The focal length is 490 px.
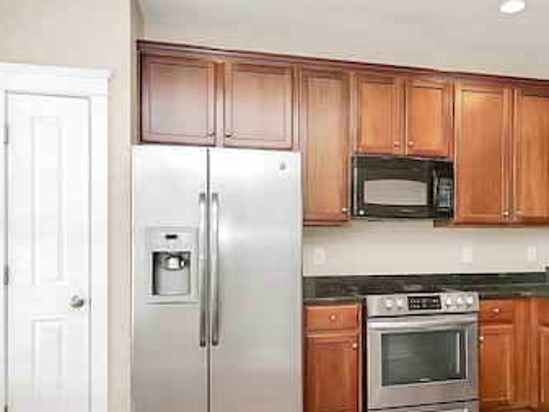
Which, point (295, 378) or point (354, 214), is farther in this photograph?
point (354, 214)

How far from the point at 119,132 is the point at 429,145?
2.04 meters

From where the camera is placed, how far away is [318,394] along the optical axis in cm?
296

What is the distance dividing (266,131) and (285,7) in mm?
763

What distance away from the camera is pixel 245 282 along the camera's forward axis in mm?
2763

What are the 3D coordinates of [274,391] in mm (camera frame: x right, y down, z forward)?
(7, 1061, 2735)

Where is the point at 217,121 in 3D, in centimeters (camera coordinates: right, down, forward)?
(-34, -53, 331)

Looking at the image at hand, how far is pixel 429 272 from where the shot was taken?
148 inches

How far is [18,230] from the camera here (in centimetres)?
278

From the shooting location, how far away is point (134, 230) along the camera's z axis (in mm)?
2726

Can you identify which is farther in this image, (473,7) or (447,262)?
(447,262)

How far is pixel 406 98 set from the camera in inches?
138

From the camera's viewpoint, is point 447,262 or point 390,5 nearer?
point 390,5

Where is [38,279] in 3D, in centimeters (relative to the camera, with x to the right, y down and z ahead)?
(-123, 40, 278)

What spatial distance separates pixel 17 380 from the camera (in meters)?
2.72

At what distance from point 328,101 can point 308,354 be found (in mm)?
1693

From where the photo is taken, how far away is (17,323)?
274cm

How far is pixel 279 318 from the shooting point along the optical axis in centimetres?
277

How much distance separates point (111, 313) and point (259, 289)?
81cm

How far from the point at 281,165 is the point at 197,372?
1232 mm

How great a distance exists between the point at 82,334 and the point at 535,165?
130 inches
